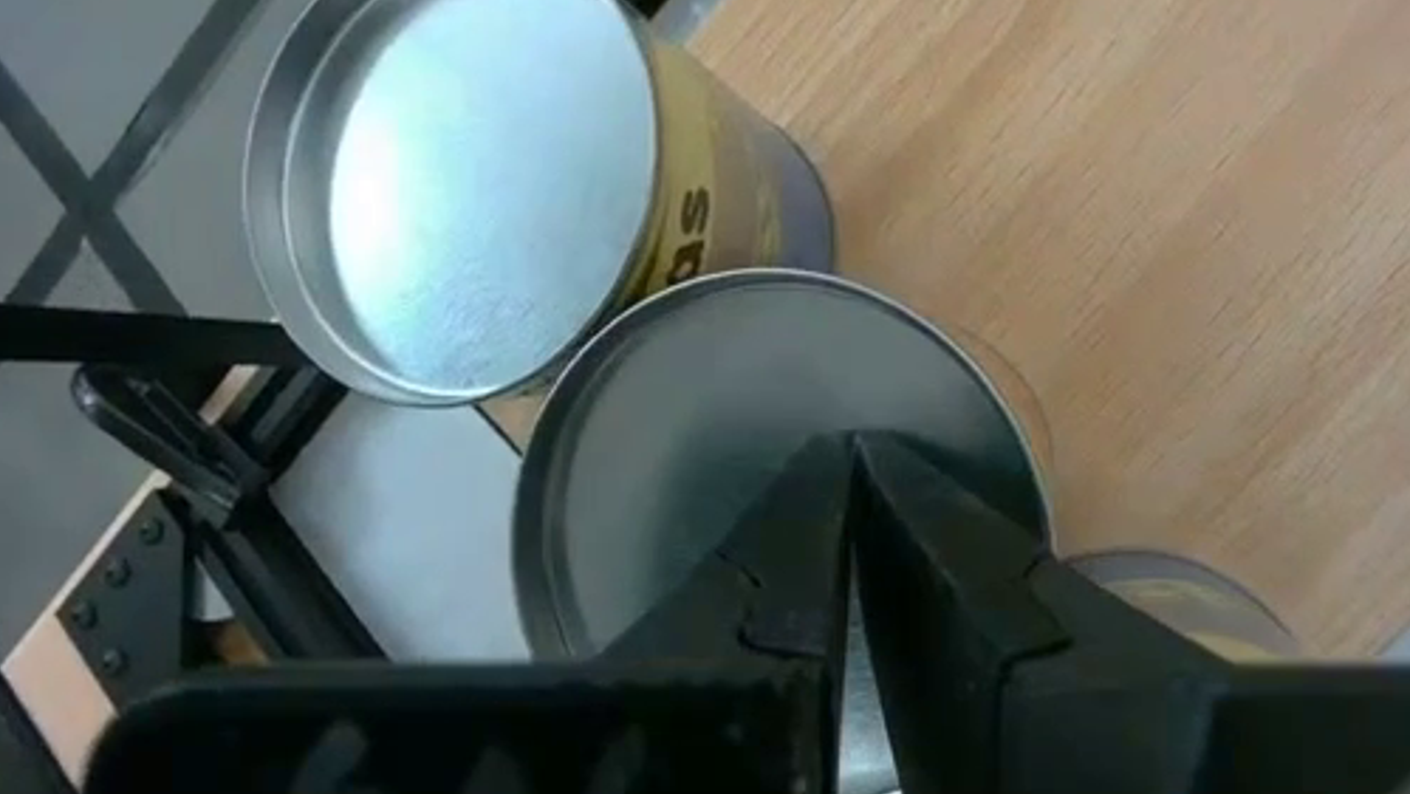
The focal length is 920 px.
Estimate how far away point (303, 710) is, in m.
0.035
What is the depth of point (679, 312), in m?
0.119
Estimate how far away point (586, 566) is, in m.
0.123
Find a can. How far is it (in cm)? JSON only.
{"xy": [512, 168], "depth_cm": 12.1}
